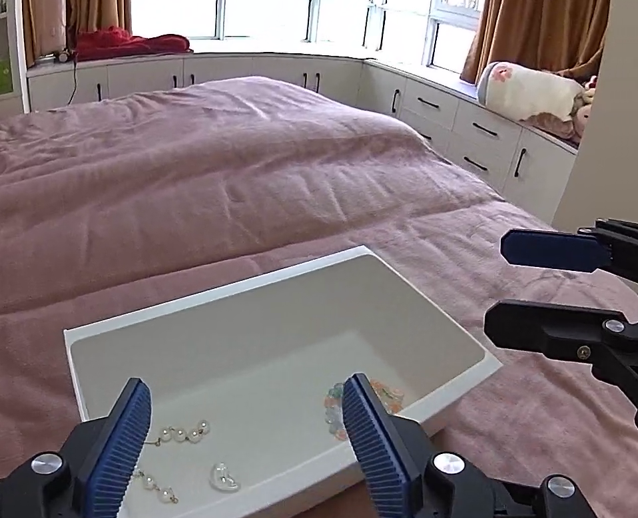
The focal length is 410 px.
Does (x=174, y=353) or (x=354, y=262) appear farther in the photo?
(x=354, y=262)

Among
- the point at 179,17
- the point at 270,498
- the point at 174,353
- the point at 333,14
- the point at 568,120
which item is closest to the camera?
the point at 270,498

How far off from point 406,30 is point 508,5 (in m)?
1.01

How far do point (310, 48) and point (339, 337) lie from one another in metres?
2.20

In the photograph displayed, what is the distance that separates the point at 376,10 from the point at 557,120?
1.94m

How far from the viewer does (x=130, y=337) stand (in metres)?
0.28

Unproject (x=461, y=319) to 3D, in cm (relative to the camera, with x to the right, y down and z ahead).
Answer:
(17.8, 7.2, 48.1)

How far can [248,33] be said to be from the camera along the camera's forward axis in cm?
233.3

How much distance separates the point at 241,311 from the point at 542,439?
0.33 m

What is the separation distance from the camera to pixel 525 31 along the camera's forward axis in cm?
173.6

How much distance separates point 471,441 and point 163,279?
0.38 meters

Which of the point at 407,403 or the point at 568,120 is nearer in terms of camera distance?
the point at 407,403

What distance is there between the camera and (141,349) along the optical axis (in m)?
0.29

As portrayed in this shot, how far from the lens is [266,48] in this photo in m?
1.94

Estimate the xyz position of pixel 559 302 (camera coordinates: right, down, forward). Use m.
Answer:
(0.364, 0.058, 0.537)

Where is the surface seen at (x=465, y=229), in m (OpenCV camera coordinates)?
(0.254, -0.052, 0.673)

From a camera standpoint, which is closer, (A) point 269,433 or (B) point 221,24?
(A) point 269,433

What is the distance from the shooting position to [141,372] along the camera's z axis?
0.999 feet

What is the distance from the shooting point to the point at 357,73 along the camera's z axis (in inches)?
87.96

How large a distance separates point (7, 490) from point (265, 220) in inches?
21.14

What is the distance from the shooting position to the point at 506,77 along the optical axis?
1.49 meters

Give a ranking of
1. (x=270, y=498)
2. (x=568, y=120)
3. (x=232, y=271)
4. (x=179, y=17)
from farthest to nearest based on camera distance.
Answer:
(x=179, y=17) → (x=568, y=120) → (x=232, y=271) → (x=270, y=498)

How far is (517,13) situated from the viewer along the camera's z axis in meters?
1.70
